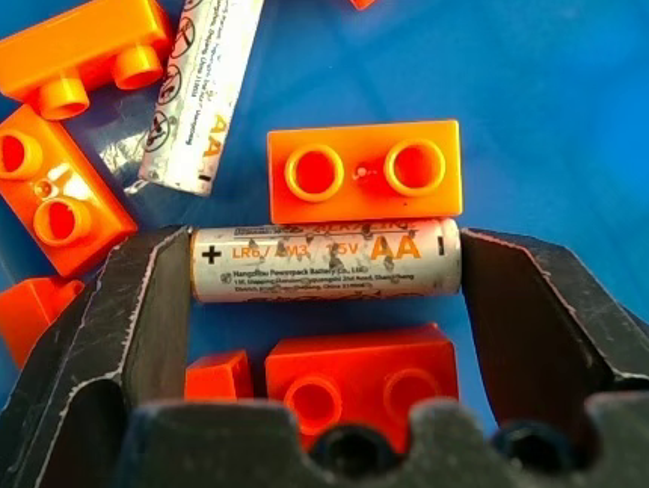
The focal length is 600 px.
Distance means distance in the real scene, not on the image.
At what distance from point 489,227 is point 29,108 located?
8.8 cm

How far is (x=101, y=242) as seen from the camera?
0.105 meters

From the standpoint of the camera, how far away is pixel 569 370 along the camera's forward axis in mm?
75

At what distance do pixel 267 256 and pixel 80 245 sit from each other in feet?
0.113

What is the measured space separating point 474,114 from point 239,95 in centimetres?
4.5

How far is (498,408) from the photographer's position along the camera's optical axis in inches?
4.03

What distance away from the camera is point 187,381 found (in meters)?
0.101

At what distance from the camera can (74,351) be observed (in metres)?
0.067

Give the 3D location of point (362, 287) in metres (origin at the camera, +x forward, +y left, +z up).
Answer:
(0.103, -0.006, -0.007)

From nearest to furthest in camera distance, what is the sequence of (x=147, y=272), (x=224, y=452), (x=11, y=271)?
(x=224, y=452) < (x=147, y=272) < (x=11, y=271)

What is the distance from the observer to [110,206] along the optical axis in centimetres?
10.8

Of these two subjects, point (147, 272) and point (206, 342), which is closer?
point (147, 272)

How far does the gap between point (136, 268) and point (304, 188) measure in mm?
29

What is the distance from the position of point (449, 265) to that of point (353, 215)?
0.062 ft

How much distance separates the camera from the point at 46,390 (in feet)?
0.213

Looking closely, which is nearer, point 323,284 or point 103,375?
point 103,375

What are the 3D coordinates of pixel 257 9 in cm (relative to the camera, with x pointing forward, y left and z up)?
(10.5, 1.2, 4.2)

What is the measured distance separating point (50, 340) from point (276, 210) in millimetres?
40

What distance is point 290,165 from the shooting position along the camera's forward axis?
0.094 meters

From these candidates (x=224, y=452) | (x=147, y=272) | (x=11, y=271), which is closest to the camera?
(x=224, y=452)

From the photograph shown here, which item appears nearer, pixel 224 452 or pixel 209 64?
pixel 224 452

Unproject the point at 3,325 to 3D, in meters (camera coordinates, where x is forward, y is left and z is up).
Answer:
(0.099, 0.055, -0.014)

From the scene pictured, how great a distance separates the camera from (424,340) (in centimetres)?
9.9
